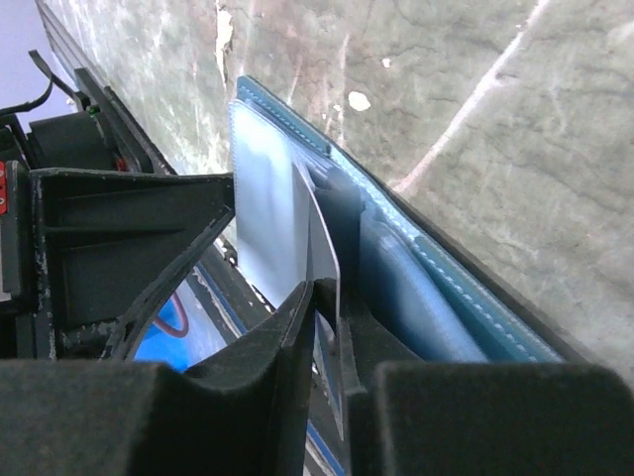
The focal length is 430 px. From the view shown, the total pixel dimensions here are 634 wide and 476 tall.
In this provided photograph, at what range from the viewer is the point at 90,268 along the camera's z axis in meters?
0.168

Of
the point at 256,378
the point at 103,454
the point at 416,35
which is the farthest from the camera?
the point at 416,35

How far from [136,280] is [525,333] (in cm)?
14.1

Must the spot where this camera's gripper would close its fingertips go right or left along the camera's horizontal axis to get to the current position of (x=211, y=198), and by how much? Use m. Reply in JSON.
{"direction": "left", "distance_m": 0.050}

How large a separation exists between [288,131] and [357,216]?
0.130 feet

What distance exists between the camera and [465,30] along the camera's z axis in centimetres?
8.0

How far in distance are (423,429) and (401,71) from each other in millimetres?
86

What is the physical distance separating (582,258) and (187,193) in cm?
15.6

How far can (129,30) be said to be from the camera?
274mm

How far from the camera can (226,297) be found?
311mm

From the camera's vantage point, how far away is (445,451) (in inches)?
1.13

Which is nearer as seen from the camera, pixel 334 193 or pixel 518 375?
pixel 518 375

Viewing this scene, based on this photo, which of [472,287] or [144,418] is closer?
[144,418]

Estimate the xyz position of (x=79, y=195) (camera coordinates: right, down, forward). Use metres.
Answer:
(-0.094, -0.017, 0.175)

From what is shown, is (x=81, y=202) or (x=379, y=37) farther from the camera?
(x=81, y=202)

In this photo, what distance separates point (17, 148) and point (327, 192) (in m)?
0.345

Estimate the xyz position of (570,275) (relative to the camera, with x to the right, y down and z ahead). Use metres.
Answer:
(0.049, 0.007, 0.080)

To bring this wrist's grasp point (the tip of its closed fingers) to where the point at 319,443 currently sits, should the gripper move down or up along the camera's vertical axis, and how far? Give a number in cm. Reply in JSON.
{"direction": "down", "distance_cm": 10.0}

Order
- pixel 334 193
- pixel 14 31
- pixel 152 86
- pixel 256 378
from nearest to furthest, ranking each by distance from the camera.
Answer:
pixel 256 378 < pixel 334 193 < pixel 152 86 < pixel 14 31

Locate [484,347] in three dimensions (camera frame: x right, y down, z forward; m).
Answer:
(0.040, 0.026, 0.098)

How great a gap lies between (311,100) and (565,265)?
0.284 feet

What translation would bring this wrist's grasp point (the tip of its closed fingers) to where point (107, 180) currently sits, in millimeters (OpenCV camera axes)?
(-87, -41, 26)

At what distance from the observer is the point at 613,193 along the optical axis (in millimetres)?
68

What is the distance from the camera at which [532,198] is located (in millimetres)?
81

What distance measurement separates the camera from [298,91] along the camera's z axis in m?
0.137

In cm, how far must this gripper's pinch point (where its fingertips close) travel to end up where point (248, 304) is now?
13.5

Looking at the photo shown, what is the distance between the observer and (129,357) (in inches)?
6.78
